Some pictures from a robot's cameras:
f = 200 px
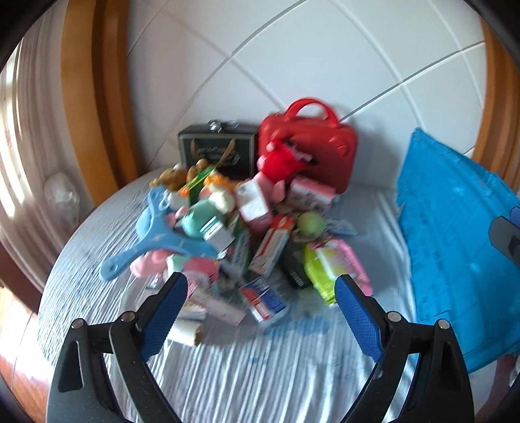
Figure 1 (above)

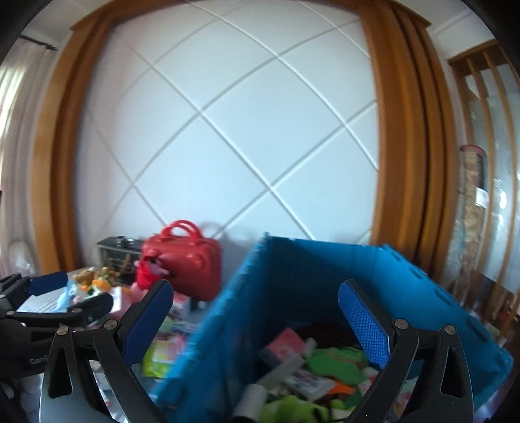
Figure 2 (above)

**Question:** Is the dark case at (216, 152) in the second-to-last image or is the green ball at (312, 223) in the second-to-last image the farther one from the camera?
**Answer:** The dark case is the farther one.

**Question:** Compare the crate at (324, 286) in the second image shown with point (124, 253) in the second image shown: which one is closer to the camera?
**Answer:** It looks like the crate at (324, 286) in the second image shown is nearer.

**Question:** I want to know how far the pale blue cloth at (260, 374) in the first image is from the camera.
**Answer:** 24.9 cm from the camera.

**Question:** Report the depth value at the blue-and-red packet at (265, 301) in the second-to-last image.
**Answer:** It's about 32.4 cm away.

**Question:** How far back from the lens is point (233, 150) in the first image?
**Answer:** That's 60.4 cm.

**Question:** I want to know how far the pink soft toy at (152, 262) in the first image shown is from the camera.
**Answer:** The pink soft toy at (152, 262) in the first image shown sits about 34.0 cm away.

